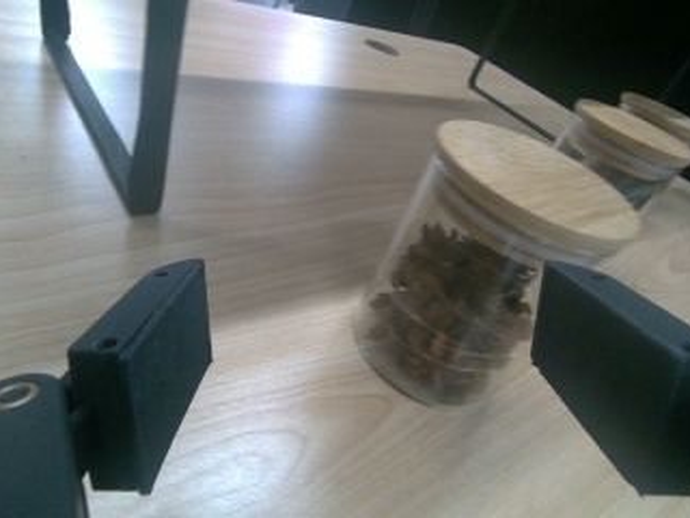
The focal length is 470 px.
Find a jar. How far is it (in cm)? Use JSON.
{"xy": [512, 210], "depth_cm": 12.5}
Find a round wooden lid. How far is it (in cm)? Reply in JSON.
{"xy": [656, 111], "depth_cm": 36.3}
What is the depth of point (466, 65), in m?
0.67
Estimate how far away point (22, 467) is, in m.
0.05
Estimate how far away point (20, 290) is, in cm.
15.6
